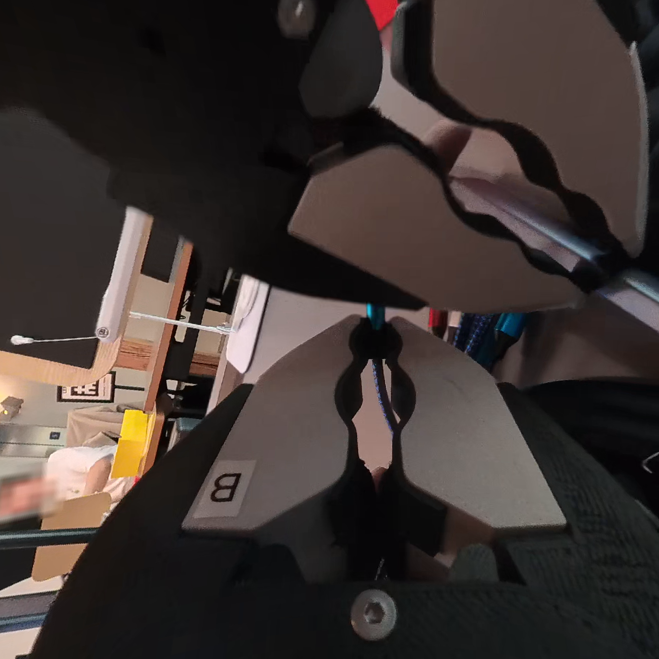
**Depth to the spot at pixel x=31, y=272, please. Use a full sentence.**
The z-distance from the camera to the spot at pixel x=31, y=272 is 47.9 cm.

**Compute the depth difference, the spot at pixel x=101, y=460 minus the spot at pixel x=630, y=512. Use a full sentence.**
With the spot at pixel x=630, y=512 set to zero depth, the spot at pixel x=101, y=460 sits at 207.7 cm.

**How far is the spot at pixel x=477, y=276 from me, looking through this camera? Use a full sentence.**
From the lens, the spot at pixel x=477, y=276 is about 9.3 cm away.

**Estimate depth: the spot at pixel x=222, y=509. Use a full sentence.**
The spot at pixel x=222, y=509 is at a depth of 6.8 cm.

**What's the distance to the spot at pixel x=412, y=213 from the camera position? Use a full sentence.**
The scene depth at the spot at pixel x=412, y=213 is 8.4 cm.

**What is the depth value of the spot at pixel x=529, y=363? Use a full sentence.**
The range from the camera to the spot at pixel x=529, y=363 is 13.9 cm.

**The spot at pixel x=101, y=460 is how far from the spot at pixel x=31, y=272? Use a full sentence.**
The real-world distance between the spot at pixel x=31, y=272 and the spot at pixel x=101, y=460 is approximately 199.2 cm.

